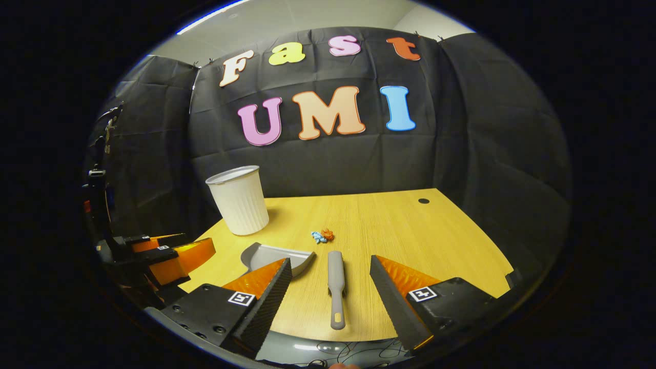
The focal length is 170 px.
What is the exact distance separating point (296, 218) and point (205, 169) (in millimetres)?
900

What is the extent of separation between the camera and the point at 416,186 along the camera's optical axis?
0.883 metres

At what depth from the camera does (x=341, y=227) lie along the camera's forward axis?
608 mm

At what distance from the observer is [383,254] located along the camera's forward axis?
0.436 metres

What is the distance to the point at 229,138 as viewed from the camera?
0.880 metres

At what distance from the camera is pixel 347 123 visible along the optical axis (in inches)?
31.34

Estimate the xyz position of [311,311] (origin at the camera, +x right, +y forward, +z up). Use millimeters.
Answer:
(-39, 266, -308)

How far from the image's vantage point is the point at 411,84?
664mm

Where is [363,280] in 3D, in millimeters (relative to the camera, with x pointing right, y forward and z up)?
(87, 350, -262)

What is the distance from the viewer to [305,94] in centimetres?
75.0

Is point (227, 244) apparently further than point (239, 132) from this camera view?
No

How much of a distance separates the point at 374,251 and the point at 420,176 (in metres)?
0.643

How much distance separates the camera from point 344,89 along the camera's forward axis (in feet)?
2.377

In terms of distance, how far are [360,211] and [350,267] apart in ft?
1.152

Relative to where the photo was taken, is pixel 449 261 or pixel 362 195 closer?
pixel 449 261

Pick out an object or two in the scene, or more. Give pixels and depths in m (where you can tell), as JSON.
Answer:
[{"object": "dustpan", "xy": [277, 256]}, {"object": "grey small broom", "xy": [336, 287], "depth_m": 0.289}]

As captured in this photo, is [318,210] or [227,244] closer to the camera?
[227,244]

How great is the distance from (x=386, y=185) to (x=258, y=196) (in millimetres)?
677
